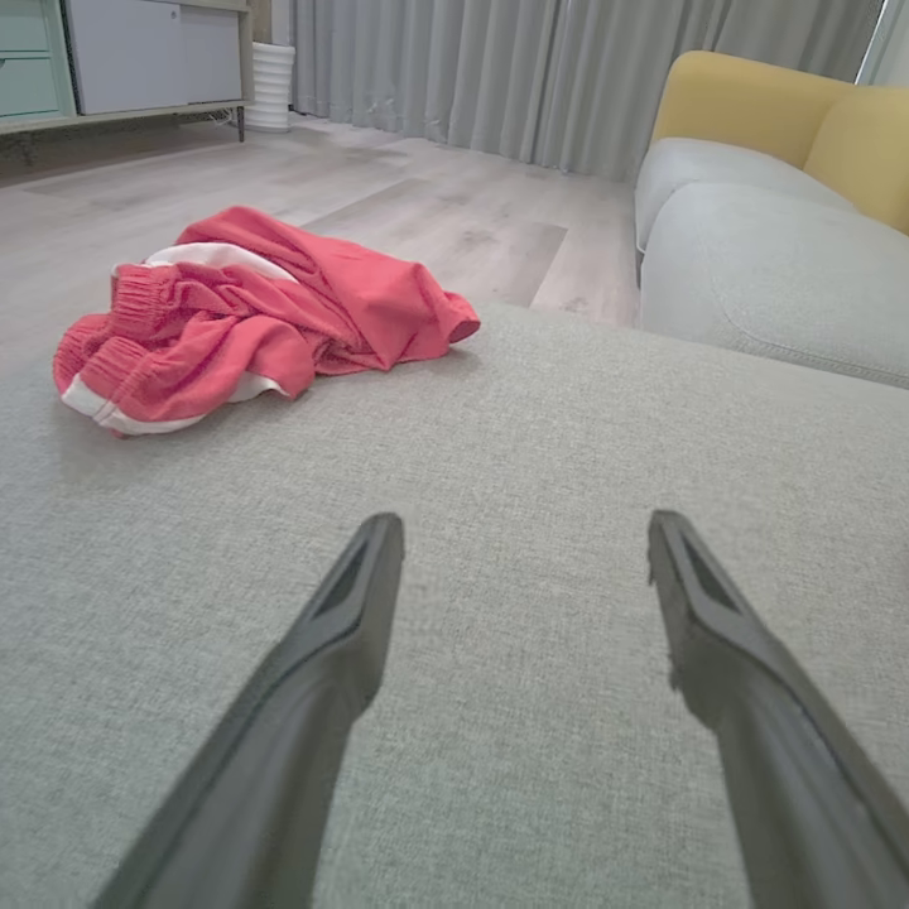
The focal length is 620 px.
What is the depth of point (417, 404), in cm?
32.0
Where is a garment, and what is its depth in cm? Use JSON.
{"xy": [267, 307], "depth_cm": 31.2}
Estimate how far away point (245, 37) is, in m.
2.426
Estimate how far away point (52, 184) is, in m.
1.733
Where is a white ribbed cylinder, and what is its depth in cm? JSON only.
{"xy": [273, 54], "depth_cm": 273.0}
